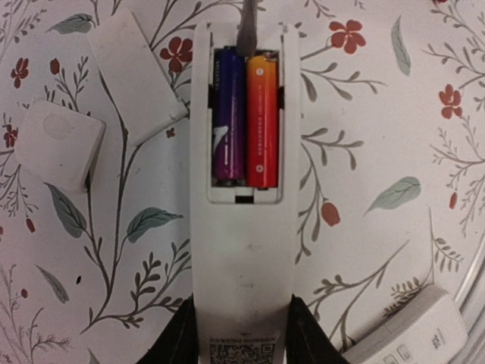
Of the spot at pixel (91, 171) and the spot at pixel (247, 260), the spot at pixel (91, 171) is lower.
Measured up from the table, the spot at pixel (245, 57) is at 0.018 m.
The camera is 0.100 m above the table.
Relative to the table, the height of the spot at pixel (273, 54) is 0.017 m.
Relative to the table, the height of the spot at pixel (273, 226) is 0.020 m.
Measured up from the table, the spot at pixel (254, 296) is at 0.020 m.
